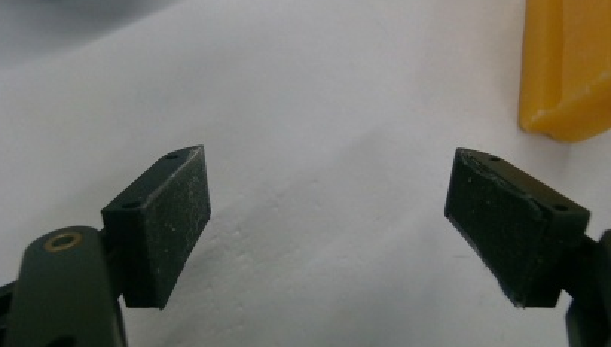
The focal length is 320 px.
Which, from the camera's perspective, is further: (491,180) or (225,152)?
(225,152)

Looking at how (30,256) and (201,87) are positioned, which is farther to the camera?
(201,87)

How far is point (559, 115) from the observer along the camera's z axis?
142 millimetres

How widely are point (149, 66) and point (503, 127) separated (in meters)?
0.172

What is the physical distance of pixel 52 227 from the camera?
0.120 m

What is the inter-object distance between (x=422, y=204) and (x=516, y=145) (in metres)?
0.061

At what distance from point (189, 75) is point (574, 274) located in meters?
0.152

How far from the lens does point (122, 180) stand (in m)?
0.129

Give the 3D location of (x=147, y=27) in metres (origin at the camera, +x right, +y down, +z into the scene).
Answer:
(-0.076, -0.070, 0.154)

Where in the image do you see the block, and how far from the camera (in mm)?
[573, 66], 136 mm

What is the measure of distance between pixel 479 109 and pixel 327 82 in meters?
0.077

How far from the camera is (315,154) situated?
14.2 cm

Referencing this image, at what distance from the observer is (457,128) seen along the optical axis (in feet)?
0.508

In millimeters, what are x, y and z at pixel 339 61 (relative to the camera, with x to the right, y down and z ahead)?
(17, -55, 159)

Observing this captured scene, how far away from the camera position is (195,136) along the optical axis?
5.45 inches

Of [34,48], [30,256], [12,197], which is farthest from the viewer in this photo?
[34,48]

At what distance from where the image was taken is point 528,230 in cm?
7.2

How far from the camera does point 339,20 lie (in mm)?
168
